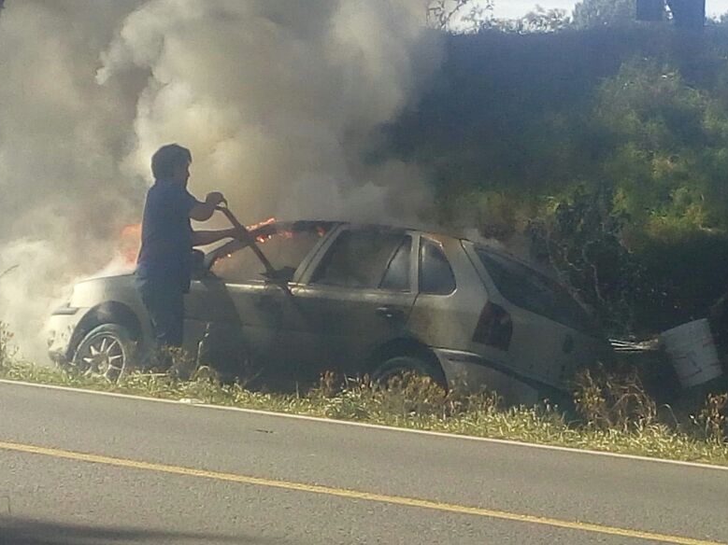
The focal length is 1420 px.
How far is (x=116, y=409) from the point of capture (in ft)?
33.4

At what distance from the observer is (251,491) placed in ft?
24.8

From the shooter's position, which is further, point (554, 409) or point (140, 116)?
point (140, 116)

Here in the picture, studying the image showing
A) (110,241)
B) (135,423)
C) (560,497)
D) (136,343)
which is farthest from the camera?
(110,241)

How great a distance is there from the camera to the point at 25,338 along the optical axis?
13.3m

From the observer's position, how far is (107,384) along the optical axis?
11.3 metres

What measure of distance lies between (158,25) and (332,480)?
934 cm

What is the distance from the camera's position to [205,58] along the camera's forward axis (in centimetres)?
1563

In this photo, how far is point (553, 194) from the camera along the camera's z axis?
17793 millimetres

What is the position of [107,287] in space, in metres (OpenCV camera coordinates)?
(-2.12, 0.13, 11.72)

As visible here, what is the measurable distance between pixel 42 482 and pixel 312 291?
371cm

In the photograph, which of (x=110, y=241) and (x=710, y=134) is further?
(x=710, y=134)

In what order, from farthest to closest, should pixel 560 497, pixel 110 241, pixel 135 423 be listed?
pixel 110 241
pixel 135 423
pixel 560 497

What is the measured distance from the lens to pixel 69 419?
9574 millimetres

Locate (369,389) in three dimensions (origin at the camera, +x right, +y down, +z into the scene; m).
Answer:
(0.04, 0.87, 10.59)

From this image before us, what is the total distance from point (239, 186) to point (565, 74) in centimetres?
799

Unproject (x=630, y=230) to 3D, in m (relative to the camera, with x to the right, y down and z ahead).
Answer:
(3.08, -0.48, 16.45)

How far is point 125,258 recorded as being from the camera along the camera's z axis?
1325 cm

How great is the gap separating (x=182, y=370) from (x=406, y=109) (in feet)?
30.5

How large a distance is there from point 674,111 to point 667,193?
2363 mm

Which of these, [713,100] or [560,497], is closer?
[560,497]

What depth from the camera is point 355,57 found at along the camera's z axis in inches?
627

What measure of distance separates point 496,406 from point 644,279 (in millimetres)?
5421
